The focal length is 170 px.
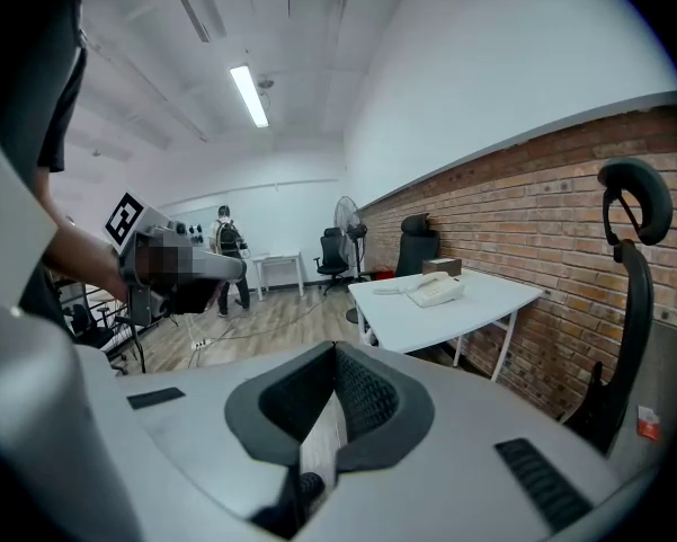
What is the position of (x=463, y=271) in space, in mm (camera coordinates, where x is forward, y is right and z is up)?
(985, 824, -8)

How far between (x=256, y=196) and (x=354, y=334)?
10.190 feet

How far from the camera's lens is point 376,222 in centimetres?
254.2

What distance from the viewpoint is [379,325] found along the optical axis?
1.768 feet

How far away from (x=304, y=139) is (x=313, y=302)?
3.282 meters

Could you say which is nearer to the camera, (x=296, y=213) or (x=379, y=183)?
(x=379, y=183)

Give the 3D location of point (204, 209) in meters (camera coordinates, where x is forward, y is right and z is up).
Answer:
(2.901, -2.837, 1.284)

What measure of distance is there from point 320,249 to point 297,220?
0.747 meters

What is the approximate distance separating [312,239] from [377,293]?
2.759 meters

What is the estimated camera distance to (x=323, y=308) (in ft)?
8.112

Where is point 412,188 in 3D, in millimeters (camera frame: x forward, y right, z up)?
(1489, 733, 798)

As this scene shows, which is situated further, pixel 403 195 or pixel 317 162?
pixel 317 162

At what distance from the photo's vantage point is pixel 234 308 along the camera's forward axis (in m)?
2.670

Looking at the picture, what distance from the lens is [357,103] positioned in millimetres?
1936

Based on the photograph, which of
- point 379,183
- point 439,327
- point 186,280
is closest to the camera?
point 186,280

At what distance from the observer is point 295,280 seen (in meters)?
3.477

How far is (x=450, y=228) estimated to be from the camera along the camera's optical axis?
1125mm

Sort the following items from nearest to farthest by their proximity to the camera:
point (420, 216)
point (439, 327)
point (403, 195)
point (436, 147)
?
point (439, 327), point (436, 147), point (420, 216), point (403, 195)

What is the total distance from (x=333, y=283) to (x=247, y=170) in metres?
2.917

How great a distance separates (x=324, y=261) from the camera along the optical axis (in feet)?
10.808

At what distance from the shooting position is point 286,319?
221.3 cm

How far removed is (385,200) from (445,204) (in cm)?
109.2

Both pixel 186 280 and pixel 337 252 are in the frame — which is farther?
pixel 337 252
